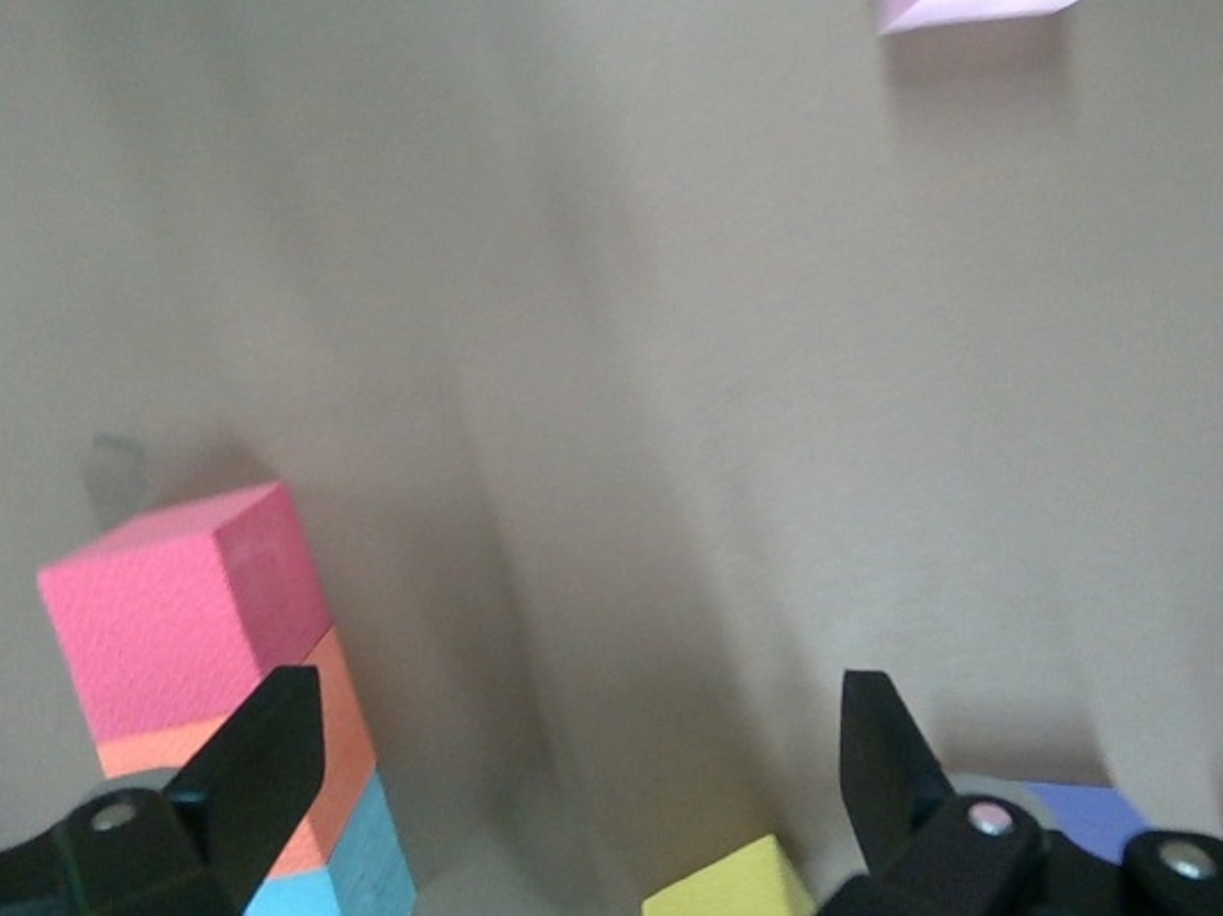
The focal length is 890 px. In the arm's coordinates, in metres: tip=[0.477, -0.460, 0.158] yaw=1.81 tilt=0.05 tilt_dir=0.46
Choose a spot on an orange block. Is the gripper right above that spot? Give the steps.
Orange block: at (168, 747)
Where the gripper would land: (604, 488)
Error right in the picture: about -0.140 m
Error up in the picture: about -0.068 m
Picture right, in the arm's axes = (cos(yaw), sin(yaw)) = (cos(1.81), sin(1.81)) = (-0.237, 0.972)
Picture up, in the arm's axes = (-sin(yaw), cos(yaw)) = (-0.972, -0.237)
Move = error right * picture right + error up * picture up = -0.140 * (-0.237, 0.972) + (-0.068) * (-0.972, -0.237) = (0.099, -0.120) m
New position = tip + move = (0.477, -0.460) + (0.099, -0.120) = (0.576, -0.580) m
Length of the move = sqrt(0.099^2 + (-0.120)^2) = 0.156 m
Lined up (within 0.02 m)? 0.156 >= 0.02, so no
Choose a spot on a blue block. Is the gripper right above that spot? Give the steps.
Blue block: at (363, 889)
Where the gripper would land: (604, 488)
Error right in the picture: about -0.088 m
Error up in the picture: about -0.135 m
Picture right, in the arm's axes = (cos(yaw), sin(yaw)) = (cos(1.81), sin(1.81)) = (-0.237, 0.972)
Picture up, in the arm's axes = (-sin(yaw), cos(yaw)) = (-0.972, -0.237)
Move = error right * picture right + error up * picture up = -0.088 * (-0.237, 0.972) + (-0.135) * (-0.972, -0.237) = (0.152, -0.054) m
New position = tip + move = (0.477, -0.460) + (0.152, -0.054) = (0.629, -0.514) m
Length of the move = sqrt(0.152^2 + (-0.054)^2) = 0.161 m
Lined up (within 0.02 m)? 0.161 >= 0.02, so no
